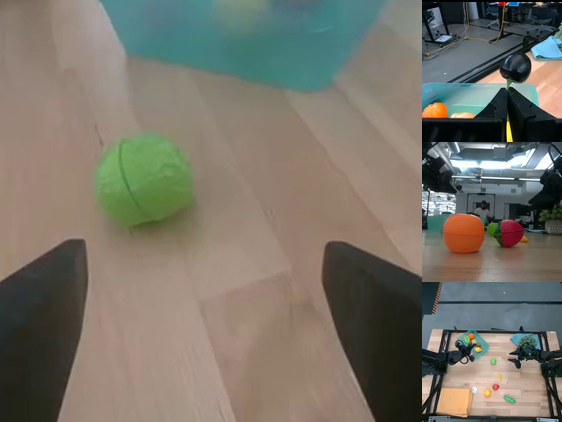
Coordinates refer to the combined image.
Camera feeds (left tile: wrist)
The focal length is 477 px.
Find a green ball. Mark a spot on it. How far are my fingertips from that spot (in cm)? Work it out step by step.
Where the fingertips would meet: pixel (212, 267), depth ~ 10.9 cm
Green ball: pixel (143, 180), depth ~ 23.7 cm
Ahead = object depth - fingertip depth = 23.7 - 10.9 = 12.8 cm
Right of the fingertips ~ -2.2 cm
Down from the fingertips ~ -2.2 cm
Total distance = sqrt(ahead**2 + right**2 + down**2) = sqrt(12.8**2 + (-2.2)**2 + (-2.2)**2) = 13.2 cm
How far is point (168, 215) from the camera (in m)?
0.246
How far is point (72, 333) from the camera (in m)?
0.088
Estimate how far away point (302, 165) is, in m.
0.269
